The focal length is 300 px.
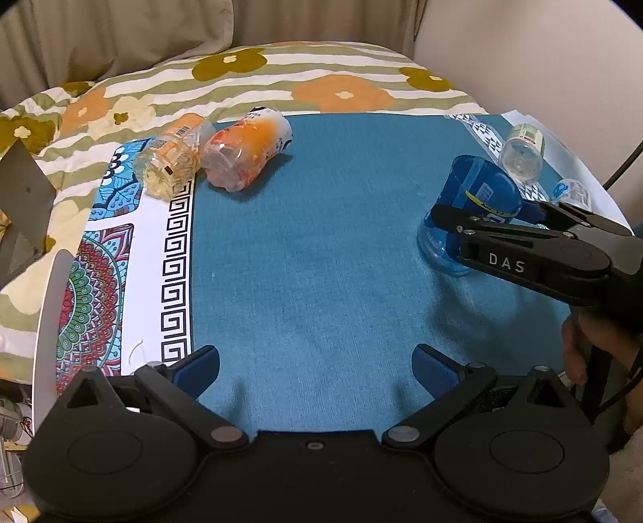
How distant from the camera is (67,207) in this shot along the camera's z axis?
1.660ft

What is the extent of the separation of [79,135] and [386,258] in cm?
99.9

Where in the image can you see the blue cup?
(478, 197)

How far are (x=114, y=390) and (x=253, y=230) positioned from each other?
204mm

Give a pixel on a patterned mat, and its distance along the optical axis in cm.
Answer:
(100, 281), 22.5 cm

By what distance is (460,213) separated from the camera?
17.5 cm

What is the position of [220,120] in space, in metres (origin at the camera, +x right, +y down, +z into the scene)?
(-0.243, -0.406, 0.664)

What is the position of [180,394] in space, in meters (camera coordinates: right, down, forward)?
(-0.039, 0.033, 0.076)

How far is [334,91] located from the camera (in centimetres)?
74.7

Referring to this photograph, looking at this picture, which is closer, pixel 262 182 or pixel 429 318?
pixel 429 318

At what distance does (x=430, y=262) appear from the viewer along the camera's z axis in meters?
0.25

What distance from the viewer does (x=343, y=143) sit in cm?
33.4

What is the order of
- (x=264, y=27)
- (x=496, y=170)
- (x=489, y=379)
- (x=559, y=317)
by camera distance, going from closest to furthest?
(x=489, y=379)
(x=496, y=170)
(x=559, y=317)
(x=264, y=27)

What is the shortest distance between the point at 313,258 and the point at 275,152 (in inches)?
4.84

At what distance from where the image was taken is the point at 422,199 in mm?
294

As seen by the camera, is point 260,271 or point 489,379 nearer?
point 489,379

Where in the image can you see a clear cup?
[170,160]

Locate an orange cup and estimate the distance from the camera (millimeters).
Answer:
(245, 155), 244 millimeters

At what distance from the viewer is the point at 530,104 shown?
26.84 inches

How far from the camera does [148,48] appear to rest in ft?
2.81

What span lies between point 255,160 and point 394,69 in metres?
0.98
